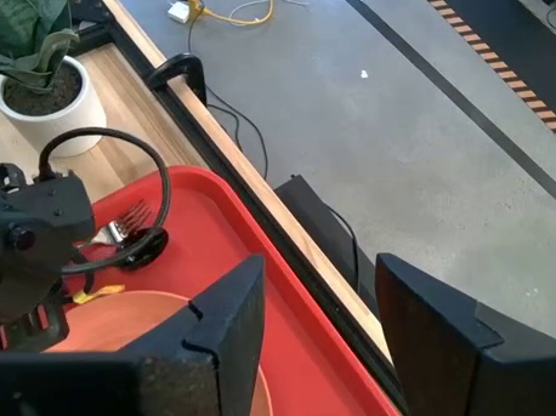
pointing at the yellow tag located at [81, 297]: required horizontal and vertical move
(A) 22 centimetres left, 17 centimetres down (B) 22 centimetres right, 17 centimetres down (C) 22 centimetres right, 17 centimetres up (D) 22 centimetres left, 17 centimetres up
(A)
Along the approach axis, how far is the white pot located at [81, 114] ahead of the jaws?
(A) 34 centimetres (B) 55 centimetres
(A)
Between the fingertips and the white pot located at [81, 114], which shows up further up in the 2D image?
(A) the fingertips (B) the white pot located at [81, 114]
(B)
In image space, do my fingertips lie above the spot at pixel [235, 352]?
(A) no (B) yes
(B)
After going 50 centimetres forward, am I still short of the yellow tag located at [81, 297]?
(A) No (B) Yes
(A)
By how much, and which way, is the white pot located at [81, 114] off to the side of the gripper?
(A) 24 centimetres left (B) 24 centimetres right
(A)
